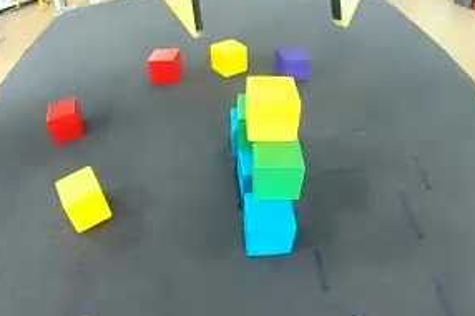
> In a camera frame with z pointing forward, is the z-offset from the purple cube at (x=289, y=60) to the blue cube at (x=268, y=218) positive or negative?
negative
> If the photo were rotated 180 degrees, would the red cube at (x=65, y=120) be to the left or right of the blue cube at (x=268, y=218)?
right
> Would a left-to-right scan of this photo reach the red cube at (x=65, y=120) before the purple cube at (x=289, y=60)?
yes
> Towing the purple cube at (x=289, y=60) and the blue cube at (x=268, y=218) away from the lens together, is the blue cube at (x=268, y=218) the trailing one?
yes
> Scanning this photo from bottom to top, which do you reach first, the purple cube at (x=289, y=60) or the blue cube at (x=268, y=218)?
the blue cube
